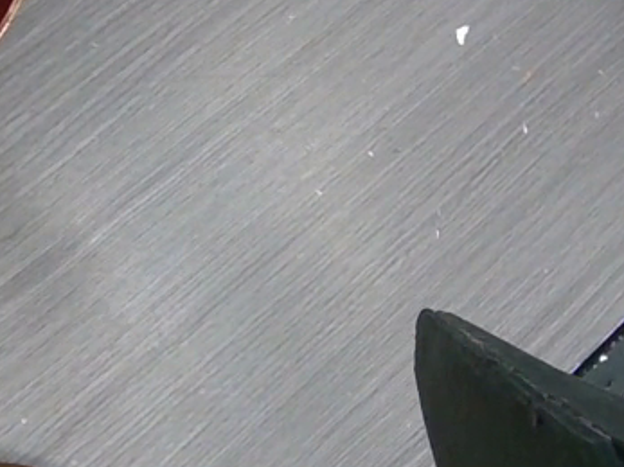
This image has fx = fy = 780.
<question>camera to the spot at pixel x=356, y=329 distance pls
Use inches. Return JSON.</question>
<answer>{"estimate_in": 15.7}</answer>
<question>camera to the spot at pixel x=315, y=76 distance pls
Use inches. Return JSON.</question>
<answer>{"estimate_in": 15.1}</answer>
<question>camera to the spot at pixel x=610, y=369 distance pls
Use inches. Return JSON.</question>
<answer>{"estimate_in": 18.6}</answer>
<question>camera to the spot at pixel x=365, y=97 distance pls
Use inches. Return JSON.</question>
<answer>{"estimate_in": 15.6}</answer>
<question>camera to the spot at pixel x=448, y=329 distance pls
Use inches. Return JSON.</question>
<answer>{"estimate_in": 5.3}</answer>
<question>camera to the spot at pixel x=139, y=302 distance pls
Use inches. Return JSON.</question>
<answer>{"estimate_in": 13.8}</answer>
